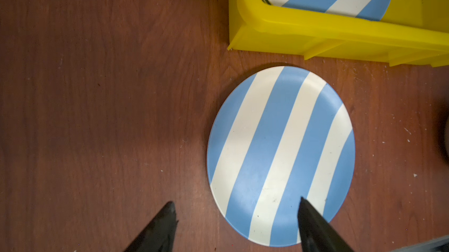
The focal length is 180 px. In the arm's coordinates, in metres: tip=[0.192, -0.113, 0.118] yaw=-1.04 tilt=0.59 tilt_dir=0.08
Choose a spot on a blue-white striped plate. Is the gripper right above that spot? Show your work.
Blue-white striped plate: at (282, 147)
Going straight down, the gripper lands at: (209, 162)
Gap right in the image ≈ 0.092 m
Gap up in the image ≈ 0.010 m
Image right, in the arm's axes = (cos(yaw), sin(yaw)) = (cos(-1.04), sin(-1.04)) = (0.506, -0.862)
Image up, in the arm's axes = (-sin(yaw), cos(yaw)) = (0.862, 0.506)
Move = gap right × image right + gap up × image up = 0.092 × (0.506, -0.862) + 0.010 × (0.862, 0.506) = (0.055, -0.074) m
New position = tip + move = (0.192, -0.113) + (0.055, -0.074) = (0.247, -0.187) m
Distance to move = √(0.055² + (-0.074)²) = 0.092 m
Lined up (within 0.02 m)? 0.092 ≥ 0.02, so no
